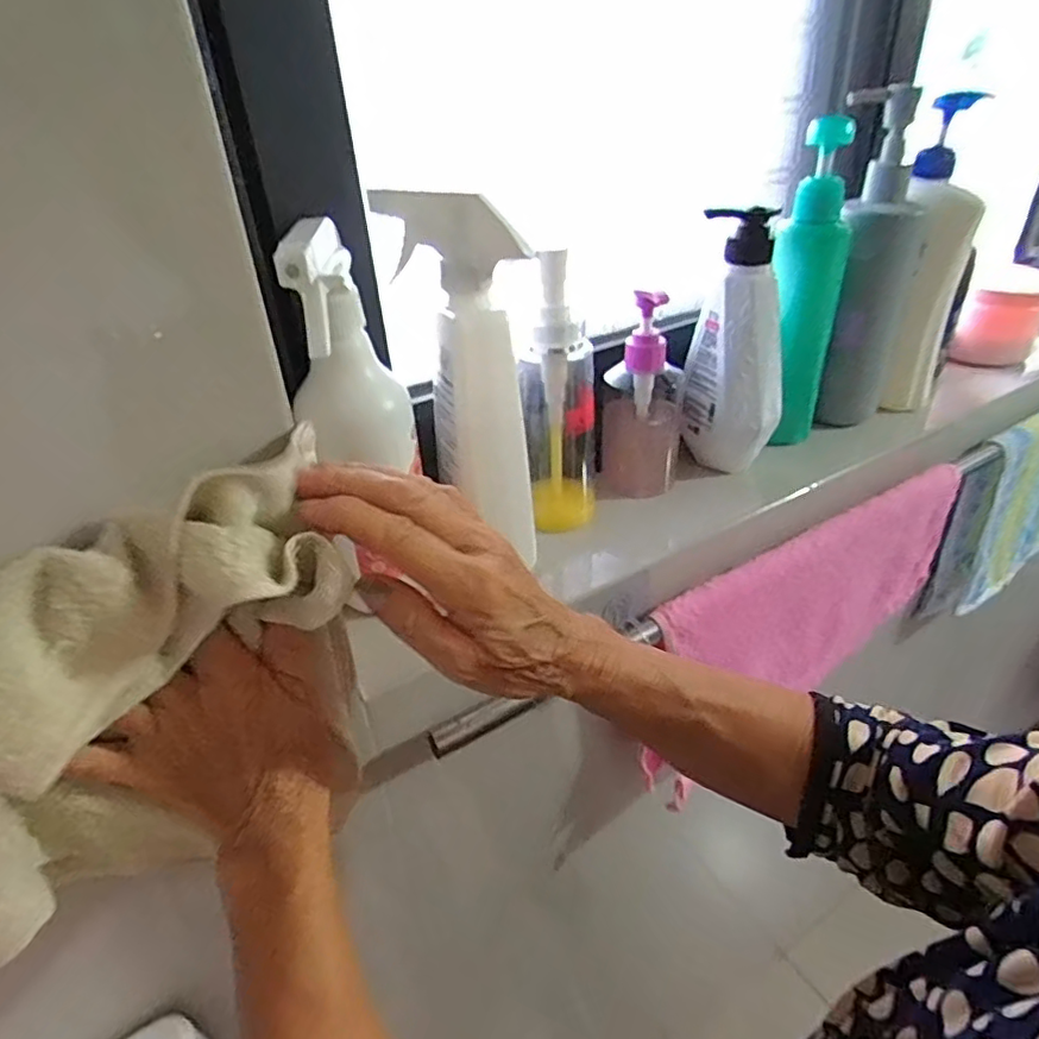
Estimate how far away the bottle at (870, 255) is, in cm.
59.3
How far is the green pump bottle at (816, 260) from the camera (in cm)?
58.3
